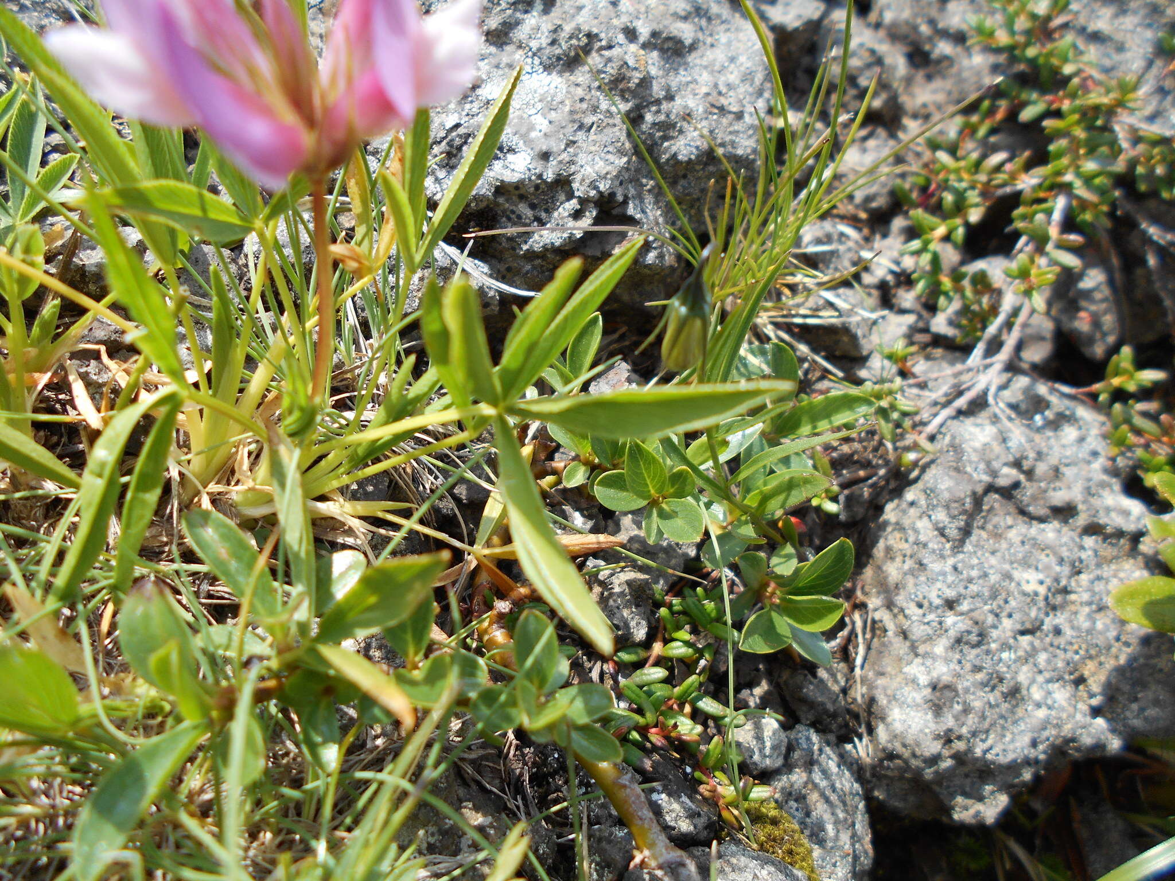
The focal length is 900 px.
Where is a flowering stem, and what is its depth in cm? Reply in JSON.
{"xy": [325, 296], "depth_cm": 12.2}
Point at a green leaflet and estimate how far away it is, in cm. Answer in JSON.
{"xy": [649, 408], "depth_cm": 11.4}
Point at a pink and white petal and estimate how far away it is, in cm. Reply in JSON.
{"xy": [237, 117], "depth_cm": 9.6}
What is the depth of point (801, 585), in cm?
16.6
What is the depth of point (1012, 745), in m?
0.179
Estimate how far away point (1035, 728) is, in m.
0.181
